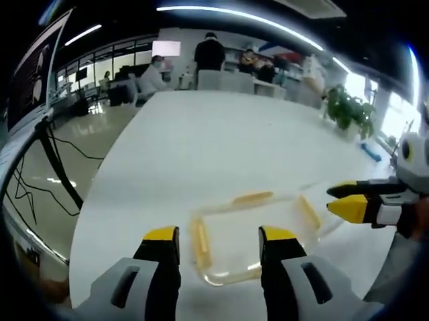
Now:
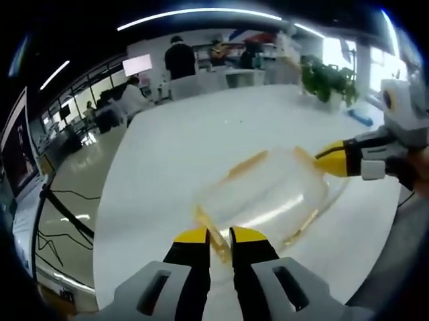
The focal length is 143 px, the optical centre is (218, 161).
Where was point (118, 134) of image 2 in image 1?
[127, 111]
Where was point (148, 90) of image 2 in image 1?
[168, 77]
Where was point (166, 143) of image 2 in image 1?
[190, 123]
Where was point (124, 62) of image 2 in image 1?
[154, 42]
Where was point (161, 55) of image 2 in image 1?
[190, 47]
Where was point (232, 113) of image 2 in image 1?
[259, 115]
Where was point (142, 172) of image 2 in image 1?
[159, 142]
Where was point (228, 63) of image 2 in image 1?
[253, 72]
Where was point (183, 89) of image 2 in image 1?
[208, 81]
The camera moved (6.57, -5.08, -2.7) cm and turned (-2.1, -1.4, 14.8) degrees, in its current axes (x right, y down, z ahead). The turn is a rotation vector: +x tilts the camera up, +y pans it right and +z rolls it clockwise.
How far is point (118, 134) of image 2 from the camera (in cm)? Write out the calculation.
Same point in image 1: (127, 111)
Lens distortion: too large to triangulate
Estimated depth ~ 263.4 cm
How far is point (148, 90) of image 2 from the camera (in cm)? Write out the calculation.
Same point in image 1: (168, 77)
Lens distortion: too large to triangulate
Estimated depth ~ 331.3 cm
